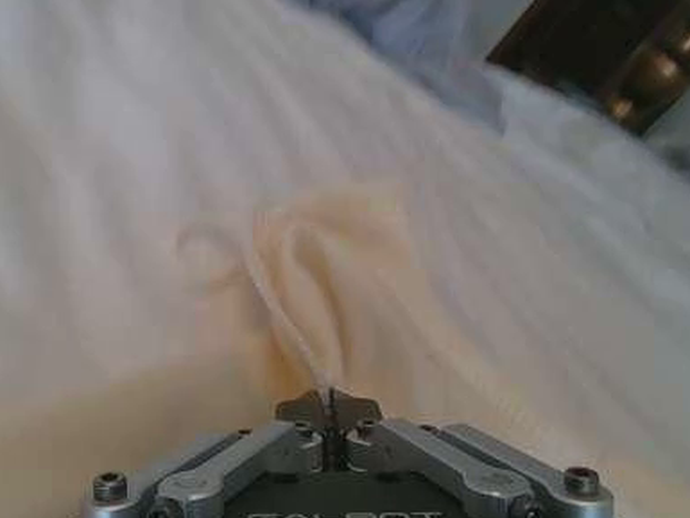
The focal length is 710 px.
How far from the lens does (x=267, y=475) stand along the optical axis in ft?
0.497

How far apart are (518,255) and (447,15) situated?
0.436 metres

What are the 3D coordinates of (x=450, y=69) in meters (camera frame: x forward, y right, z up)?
(0.840, 0.123, 0.223)

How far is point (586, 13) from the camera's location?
11.121 ft

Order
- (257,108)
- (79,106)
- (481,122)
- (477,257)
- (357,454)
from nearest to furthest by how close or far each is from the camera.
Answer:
(357,454)
(79,106)
(257,108)
(477,257)
(481,122)

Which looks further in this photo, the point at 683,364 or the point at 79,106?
the point at 683,364

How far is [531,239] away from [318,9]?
0.342 metres

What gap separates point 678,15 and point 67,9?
2.465m

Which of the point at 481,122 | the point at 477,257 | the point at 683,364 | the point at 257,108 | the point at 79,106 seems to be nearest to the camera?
the point at 79,106

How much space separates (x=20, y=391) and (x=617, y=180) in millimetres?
1180

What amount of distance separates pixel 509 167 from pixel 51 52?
0.524 m

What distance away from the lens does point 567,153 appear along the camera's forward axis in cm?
119.5

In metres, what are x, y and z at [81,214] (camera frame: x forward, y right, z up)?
(0.238, -0.091, 0.016)

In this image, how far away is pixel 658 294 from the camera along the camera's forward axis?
75.2cm

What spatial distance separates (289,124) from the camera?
1.323ft

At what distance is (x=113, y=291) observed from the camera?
8.67 inches

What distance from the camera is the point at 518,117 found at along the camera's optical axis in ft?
3.927

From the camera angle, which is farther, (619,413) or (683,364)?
(683,364)

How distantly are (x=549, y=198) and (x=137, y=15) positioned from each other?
514 millimetres

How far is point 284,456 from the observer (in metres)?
0.160

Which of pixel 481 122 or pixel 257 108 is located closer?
pixel 257 108

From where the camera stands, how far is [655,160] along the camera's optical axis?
56.66 inches

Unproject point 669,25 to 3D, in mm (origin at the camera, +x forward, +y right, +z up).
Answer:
(2383, 1056, 763)
